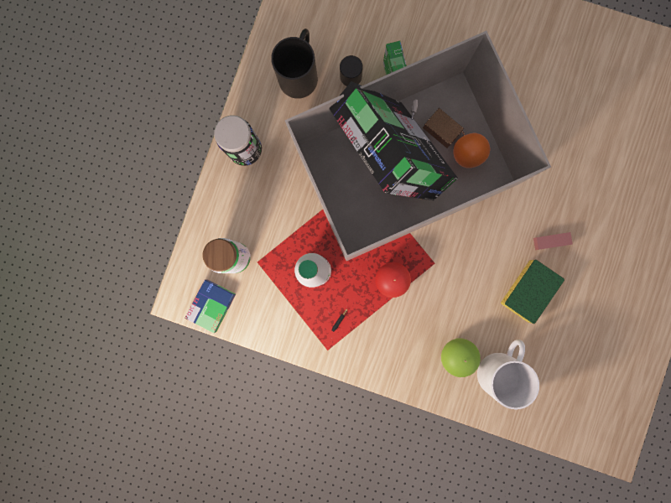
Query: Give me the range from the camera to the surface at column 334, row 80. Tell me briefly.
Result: Estimated at 105.0 cm.
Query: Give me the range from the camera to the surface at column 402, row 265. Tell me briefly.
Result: Estimated at 98.8 cm.
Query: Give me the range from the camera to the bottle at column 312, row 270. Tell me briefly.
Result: Estimated at 80.1 cm.
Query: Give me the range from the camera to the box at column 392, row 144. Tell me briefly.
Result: Estimated at 81.1 cm.
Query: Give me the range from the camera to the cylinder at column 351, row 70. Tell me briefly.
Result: Estimated at 100.1 cm.
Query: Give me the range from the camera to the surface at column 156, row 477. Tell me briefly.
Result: Estimated at 171.4 cm.
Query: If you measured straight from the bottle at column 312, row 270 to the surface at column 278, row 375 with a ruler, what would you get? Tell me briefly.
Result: Best guess: 101.3 cm.
